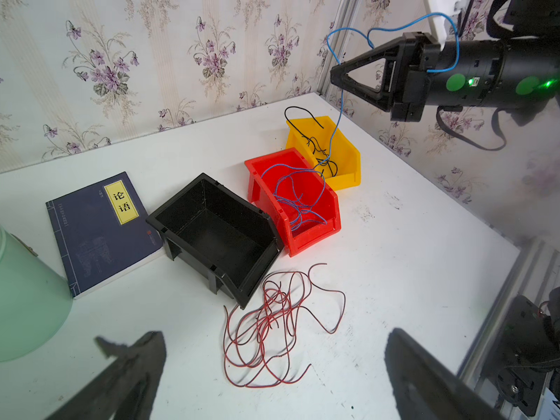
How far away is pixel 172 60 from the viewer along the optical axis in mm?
516

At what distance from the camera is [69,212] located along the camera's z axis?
0.389 metres

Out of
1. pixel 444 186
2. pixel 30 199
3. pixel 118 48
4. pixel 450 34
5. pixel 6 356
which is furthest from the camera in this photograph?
pixel 444 186

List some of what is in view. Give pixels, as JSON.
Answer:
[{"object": "black cables", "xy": [317, 146]}, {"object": "coiled blue cables", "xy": [298, 196]}]

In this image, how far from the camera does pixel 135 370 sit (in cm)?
7.6

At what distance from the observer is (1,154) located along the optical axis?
42.6cm

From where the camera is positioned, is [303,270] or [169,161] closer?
[303,270]

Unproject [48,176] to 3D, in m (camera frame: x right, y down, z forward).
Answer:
(-0.434, -0.058, 0.430)

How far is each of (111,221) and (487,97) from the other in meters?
0.526

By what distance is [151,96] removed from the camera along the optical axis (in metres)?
0.533

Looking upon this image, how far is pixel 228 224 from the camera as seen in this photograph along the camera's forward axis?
0.441m

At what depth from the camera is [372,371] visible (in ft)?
1.142

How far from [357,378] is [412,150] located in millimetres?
650

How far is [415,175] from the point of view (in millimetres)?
652

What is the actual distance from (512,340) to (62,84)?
2.958ft

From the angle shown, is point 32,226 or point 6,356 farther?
point 32,226

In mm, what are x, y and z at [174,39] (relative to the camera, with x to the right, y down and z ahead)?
(-227, -340, 494)

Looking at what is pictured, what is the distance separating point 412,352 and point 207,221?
0.399m
